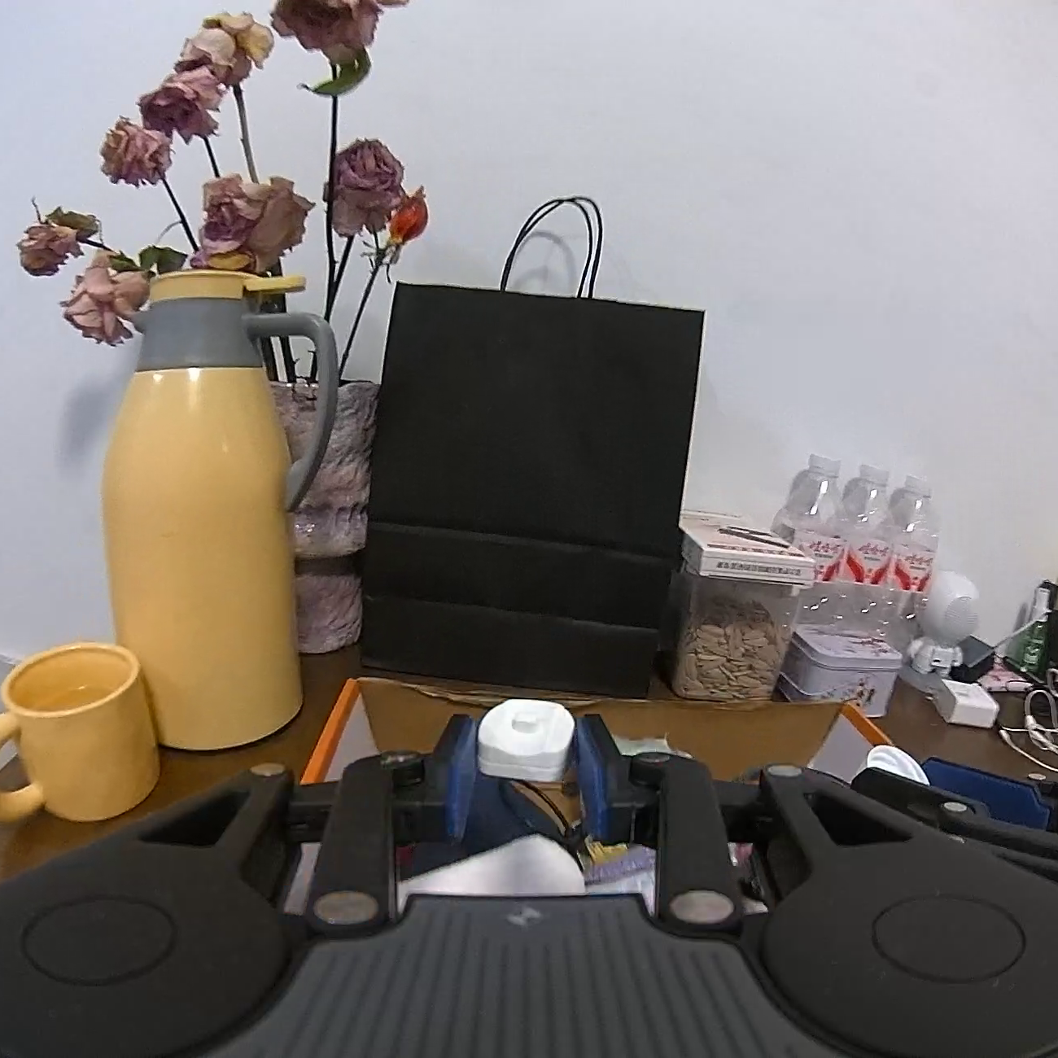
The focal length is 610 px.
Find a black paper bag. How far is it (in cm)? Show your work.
Position in the image: (526, 505)
Edge pixels: (371, 475), (680, 507)
Size in the image = √((680 − 371)² + (507 − 475)²) = 311 px
True size ≈ 25.1 cm
Depth = focal length × true size / size in the image = 610 × 25.1 / 311 = 49.2 cm
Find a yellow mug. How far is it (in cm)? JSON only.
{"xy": [70, 729], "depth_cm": 25.3}
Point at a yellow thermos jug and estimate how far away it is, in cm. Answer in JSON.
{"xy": [200, 522], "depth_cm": 32.4}
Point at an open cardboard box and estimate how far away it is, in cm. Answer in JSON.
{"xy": [718, 732], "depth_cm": 36.9}
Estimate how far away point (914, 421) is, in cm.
54.6
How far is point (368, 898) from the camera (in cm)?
6.1
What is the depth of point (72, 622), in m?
0.649
